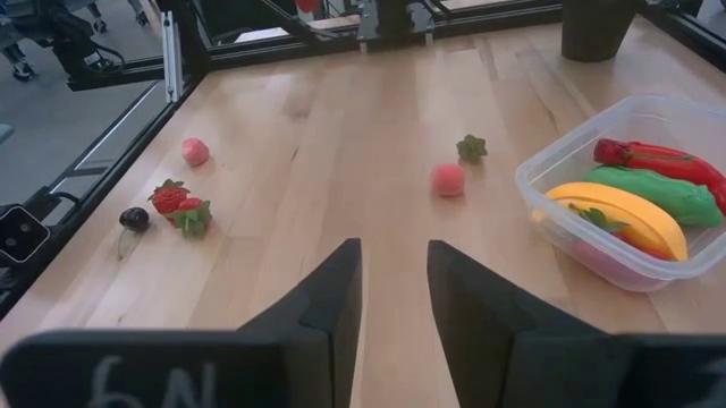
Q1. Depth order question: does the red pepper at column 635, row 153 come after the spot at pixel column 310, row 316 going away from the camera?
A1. yes

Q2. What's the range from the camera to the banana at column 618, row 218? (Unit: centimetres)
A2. 25.2 cm

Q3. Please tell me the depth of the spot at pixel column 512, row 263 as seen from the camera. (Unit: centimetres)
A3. 27.5 cm

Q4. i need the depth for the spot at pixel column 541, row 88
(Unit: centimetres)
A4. 44.2 cm

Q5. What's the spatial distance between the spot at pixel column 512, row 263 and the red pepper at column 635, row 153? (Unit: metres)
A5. 0.138 m

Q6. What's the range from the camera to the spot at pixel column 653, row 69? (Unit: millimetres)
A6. 431 mm

